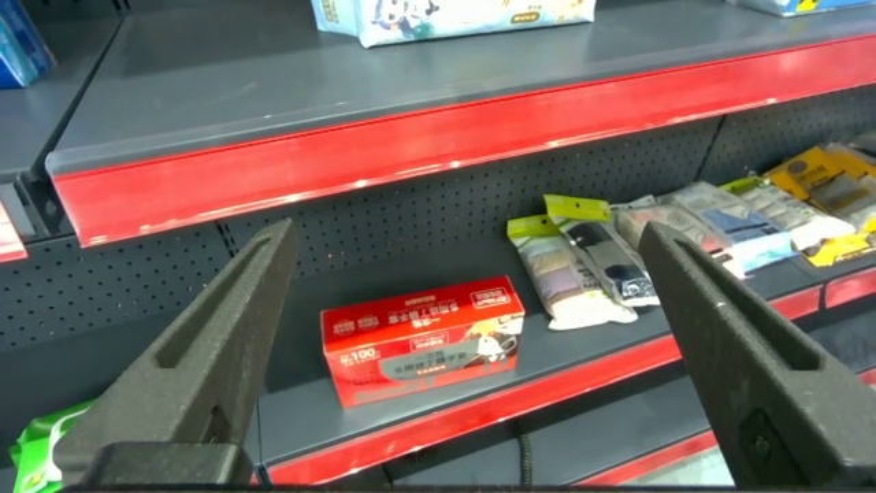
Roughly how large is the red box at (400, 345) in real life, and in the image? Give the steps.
Physical size ≈ 22.8 cm
Opposite edges: (327, 360), (521, 321)
Size in the image = √((521 − 327)² + (360 − 321)²) = 198 px
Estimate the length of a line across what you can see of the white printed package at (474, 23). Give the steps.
Physical size ≈ 21.7 cm
Opposite edges: (316, 23), (567, 23)
Size in the image = 567 − 316 = 251 px
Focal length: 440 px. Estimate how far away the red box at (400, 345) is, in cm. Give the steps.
Distance from the camera = focal length × physical size / size in the image = 440 × 22.8 / 198 = 50.7 cm
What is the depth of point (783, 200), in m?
0.762
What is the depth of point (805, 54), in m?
0.346
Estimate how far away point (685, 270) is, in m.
0.101
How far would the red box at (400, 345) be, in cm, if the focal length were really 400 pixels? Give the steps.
Distance from the camera = focal length × physical size / size in the image = 400 × 22.8 / 198 = 46.1 cm
